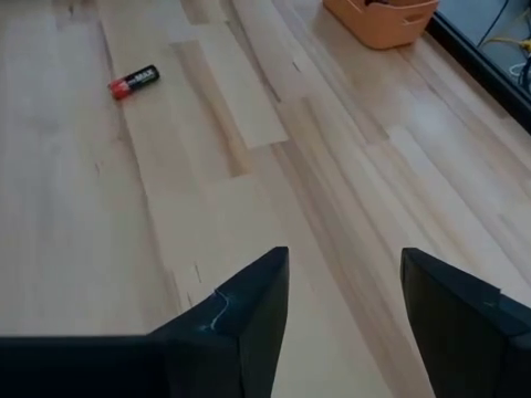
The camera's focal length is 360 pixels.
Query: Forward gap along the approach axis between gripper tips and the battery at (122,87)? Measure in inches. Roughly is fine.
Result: 10 in from the fingertips.
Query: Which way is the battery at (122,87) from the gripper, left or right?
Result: The answer is left.
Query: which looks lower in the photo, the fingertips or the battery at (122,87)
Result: The fingertips are lower in the photo.
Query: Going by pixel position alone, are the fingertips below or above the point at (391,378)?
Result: The fingertips appear above the point at (391,378) in the camera image.
